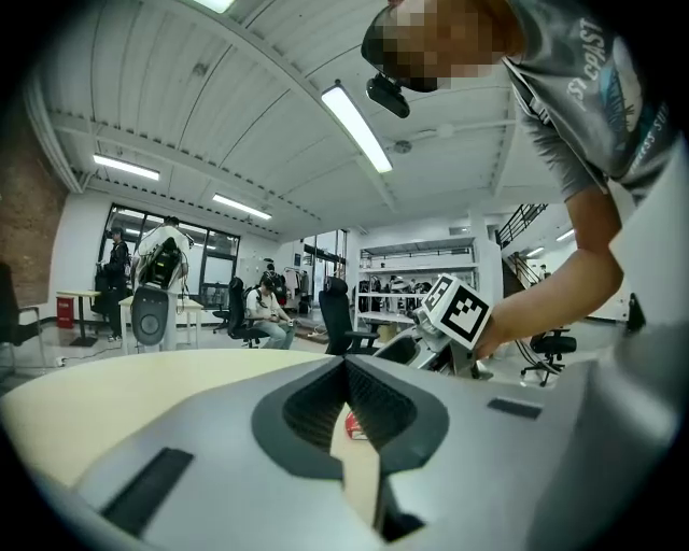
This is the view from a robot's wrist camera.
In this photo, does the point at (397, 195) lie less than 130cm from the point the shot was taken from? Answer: Nope
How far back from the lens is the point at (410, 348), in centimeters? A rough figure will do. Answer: 23
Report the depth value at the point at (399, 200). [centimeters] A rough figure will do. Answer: 315
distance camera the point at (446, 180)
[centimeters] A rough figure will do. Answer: 230
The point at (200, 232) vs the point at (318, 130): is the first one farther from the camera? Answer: Yep
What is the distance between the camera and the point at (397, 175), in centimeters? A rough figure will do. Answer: 239
